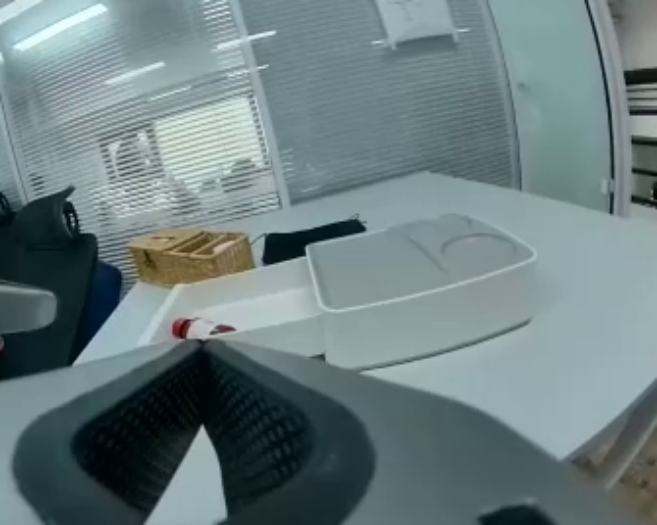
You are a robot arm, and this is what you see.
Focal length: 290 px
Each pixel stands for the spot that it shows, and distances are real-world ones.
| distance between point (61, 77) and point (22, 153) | 369 millimeters |
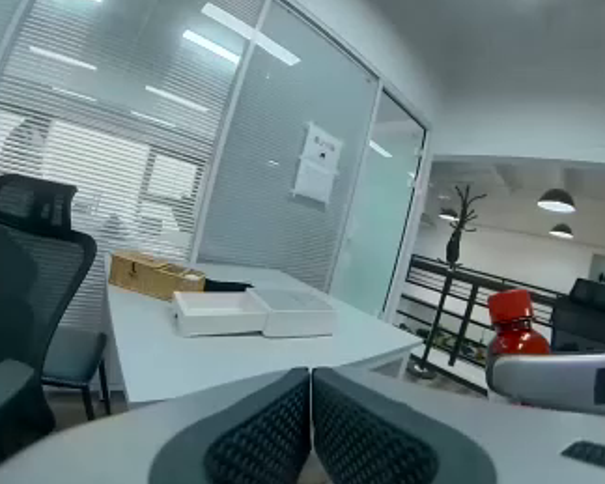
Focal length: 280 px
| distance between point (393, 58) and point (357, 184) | 1153 millimeters |
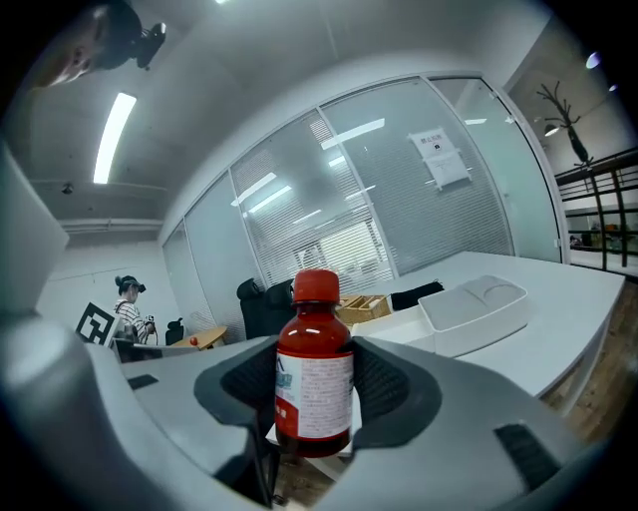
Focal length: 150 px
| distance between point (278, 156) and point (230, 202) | 656 millimeters |
